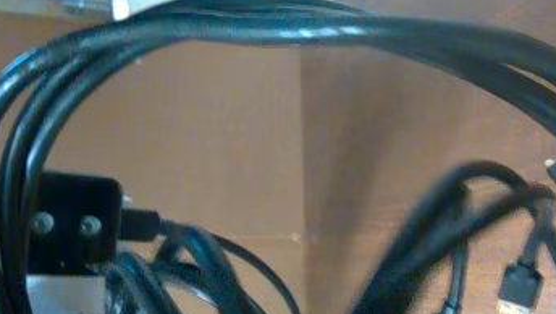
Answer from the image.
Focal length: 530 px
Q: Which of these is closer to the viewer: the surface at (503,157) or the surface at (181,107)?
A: The surface at (503,157) is in front.
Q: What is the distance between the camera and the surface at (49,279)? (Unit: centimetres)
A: Looks like 21.5 centimeters.
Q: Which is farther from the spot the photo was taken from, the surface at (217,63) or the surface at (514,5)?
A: My answer is the surface at (217,63).
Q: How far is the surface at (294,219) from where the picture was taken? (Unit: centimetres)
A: The depth is 106.6 centimeters.
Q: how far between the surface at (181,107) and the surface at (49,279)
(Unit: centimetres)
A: It comes to 85.7 centimeters.
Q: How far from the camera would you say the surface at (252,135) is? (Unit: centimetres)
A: It's 108.0 centimeters away.
